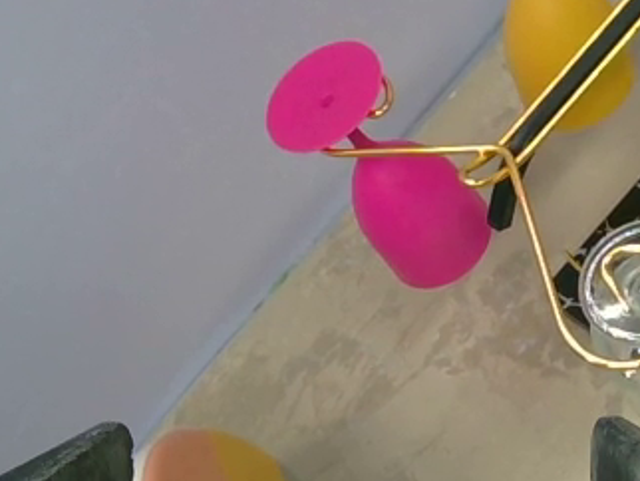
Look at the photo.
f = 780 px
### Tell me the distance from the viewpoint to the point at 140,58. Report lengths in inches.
about 24.2 inches

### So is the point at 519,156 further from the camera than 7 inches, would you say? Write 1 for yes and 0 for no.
1

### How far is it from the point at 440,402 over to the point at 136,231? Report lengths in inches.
about 11.6 inches

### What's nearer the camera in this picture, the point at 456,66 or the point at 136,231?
the point at 136,231

